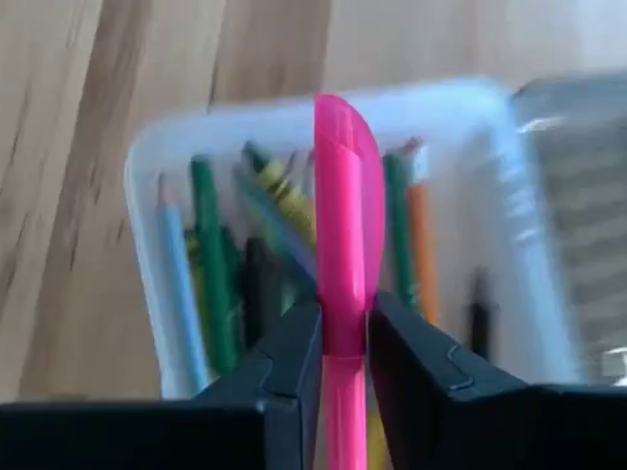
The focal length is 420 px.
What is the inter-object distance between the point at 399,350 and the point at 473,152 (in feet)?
0.40

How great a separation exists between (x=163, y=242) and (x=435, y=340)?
0.349ft

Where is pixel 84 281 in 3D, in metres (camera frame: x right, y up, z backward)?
(-0.079, -0.016, -0.143)

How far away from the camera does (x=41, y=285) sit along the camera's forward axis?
0.14 meters

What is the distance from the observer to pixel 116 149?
15.1 centimetres

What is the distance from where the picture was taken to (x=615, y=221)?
21.5 centimetres

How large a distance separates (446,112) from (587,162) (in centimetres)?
9.7

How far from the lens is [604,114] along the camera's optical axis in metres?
0.22

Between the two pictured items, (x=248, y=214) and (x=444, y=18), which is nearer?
(x=248, y=214)

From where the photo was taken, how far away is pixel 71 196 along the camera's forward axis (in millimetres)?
145

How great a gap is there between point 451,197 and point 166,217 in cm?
12.0

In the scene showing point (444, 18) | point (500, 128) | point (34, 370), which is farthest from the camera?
point (444, 18)

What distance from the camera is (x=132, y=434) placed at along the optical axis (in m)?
0.04

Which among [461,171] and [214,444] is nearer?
[214,444]

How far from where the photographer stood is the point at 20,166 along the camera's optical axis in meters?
0.14

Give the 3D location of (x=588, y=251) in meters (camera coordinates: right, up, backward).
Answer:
(0.133, -0.008, -0.207)

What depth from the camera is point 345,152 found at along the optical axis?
0.328 ft
